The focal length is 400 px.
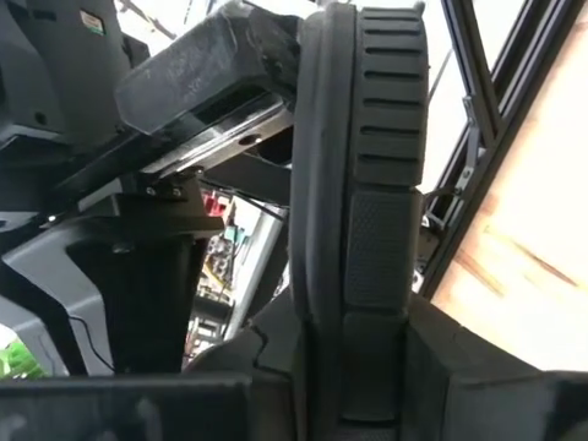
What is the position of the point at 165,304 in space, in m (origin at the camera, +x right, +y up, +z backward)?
(-0.041, -0.027, -0.128)

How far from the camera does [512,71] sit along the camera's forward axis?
0.41 m

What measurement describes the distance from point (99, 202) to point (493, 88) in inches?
15.65

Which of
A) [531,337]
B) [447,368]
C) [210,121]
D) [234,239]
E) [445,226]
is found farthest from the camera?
[234,239]

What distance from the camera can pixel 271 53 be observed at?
7.7 centimetres

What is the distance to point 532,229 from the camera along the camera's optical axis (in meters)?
0.35

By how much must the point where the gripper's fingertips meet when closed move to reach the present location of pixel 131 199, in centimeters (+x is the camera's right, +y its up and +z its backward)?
(-5.8, 2.6, -0.3)

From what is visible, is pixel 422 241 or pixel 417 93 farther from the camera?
pixel 422 241

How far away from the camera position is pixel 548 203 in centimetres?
34.1

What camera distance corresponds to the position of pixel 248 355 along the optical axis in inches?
2.50

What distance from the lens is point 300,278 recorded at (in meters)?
0.08

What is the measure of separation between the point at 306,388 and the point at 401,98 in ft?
0.20

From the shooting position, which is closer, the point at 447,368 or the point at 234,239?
the point at 447,368

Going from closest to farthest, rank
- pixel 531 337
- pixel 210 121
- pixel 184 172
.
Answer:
1. pixel 210 121
2. pixel 184 172
3. pixel 531 337

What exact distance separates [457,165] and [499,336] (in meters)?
0.20

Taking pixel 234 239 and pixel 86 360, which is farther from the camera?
pixel 234 239

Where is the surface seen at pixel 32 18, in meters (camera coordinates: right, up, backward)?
(-0.075, 0.058, -0.115)

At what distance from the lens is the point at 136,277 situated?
12.2 centimetres

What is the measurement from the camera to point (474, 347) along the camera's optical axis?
0.216 ft

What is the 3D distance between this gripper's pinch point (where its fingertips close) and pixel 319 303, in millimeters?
31

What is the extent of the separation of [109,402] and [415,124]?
0.224 feet

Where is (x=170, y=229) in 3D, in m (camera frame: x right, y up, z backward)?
(-0.037, -0.003, -0.119)

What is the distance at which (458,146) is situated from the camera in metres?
0.46

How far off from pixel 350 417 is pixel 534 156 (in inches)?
14.92

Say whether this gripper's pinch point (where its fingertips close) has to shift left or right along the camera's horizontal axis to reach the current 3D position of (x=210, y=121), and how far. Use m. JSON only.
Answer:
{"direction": "left", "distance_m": 0.031}

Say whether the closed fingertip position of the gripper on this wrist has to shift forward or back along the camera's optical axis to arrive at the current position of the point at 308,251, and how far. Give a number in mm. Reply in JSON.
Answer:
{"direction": "back", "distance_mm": 29}

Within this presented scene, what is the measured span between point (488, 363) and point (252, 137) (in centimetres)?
7.2
